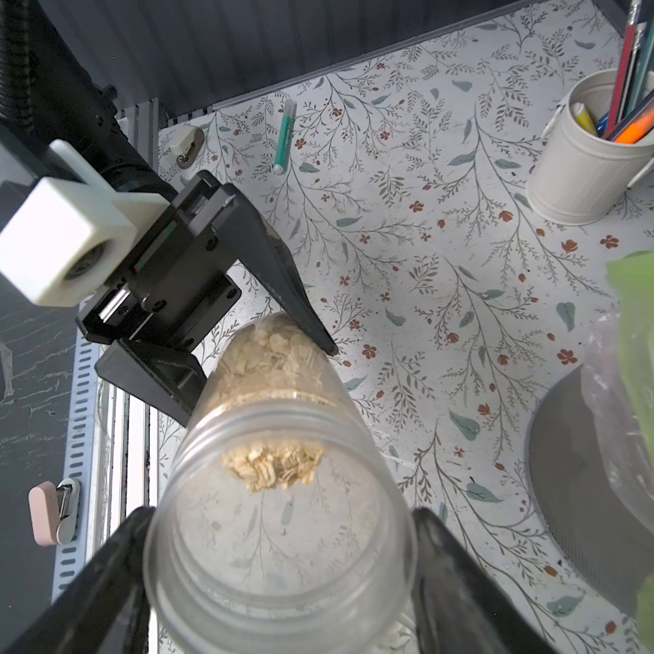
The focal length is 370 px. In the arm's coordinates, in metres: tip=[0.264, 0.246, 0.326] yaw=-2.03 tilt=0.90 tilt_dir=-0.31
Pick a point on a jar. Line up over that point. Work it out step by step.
Jar: pixel (279, 552)
Spot straight below the gripper: (289, 530)
Gap right in the image ≈ -0.003 m
Gap up in the image ≈ -0.005 m
Image right, in the arm's axes = (cos(yaw), sin(yaw)) = (cos(-2.03), sin(-2.03)) = (-0.443, -0.896)
Image up, in the arm's axes = (-sin(yaw), cos(yaw)) = (0.896, -0.443)
Move = gap right * image right + gap up * image up = -0.003 * (-0.443, -0.896) + (-0.005) * (0.896, -0.443) = (-0.003, 0.005) m
Goal = tip + move = (0.264, 0.246) + (-0.003, 0.005) = (0.261, 0.251) m
Distance to move = sqrt((-0.003)^2 + 0.005^2) = 0.006 m
Already lined up (within 0.02 m)? 0.006 < 0.02, so yes
